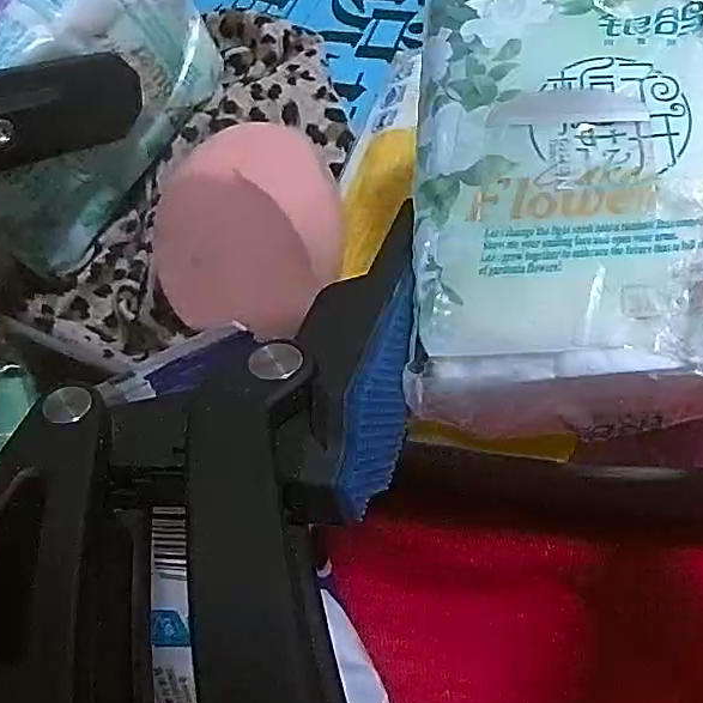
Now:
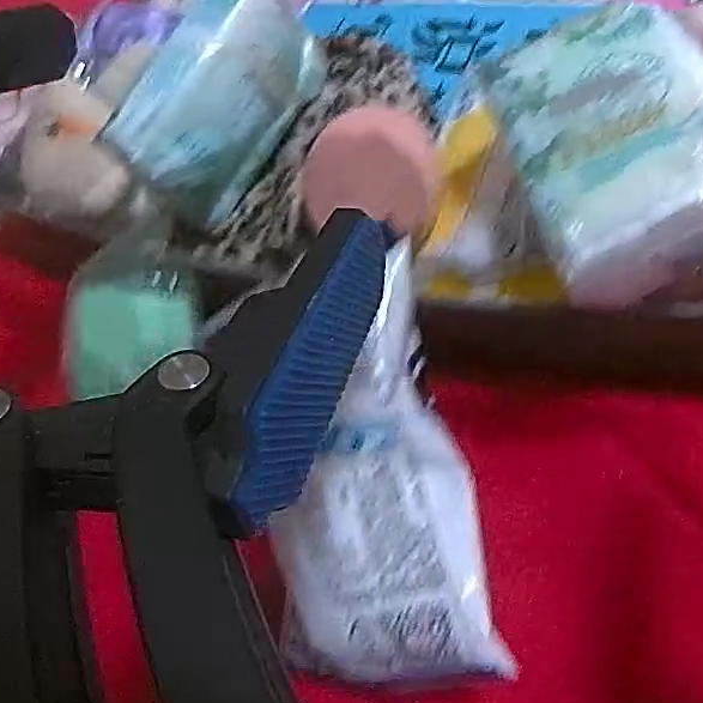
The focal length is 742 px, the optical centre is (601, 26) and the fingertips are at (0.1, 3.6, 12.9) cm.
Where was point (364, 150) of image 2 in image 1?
[228, 198]
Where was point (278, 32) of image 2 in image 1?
[145, 9]
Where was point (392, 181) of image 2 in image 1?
[264, 252]
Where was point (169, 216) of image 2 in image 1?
out of view
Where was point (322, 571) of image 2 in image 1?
out of view
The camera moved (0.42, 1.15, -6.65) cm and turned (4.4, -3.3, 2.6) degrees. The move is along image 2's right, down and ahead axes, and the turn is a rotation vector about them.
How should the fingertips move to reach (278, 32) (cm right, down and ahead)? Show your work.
Match in image 1: (145, 9)
Lens distortion: too large to triangulate
Depth ≈ 21.3 cm
Right of the camera ≈ -9.9 cm
Down from the camera ≈ 0.2 cm
Offset = (right, down, depth) - fingertips = (-9.9, 0.2, 21.3) - (0.1, 3.6, 12.9) = (-10.0, -3.4, 8.4) cm
Between the fingers? no
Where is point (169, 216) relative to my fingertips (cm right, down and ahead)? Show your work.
Match in image 1: out of view, so can't triangulate
Depth ≈ 18.2 cm
Right of the camera ≈ -12.4 cm
Down from the camera ≈ 5.5 cm
Offset = (right, down, depth) - fingertips = (-12.4, 5.5, 18.2) - (0.1, 3.6, 12.9) = (-12.5, 1.9, 5.3) cm
Between the fingers? no
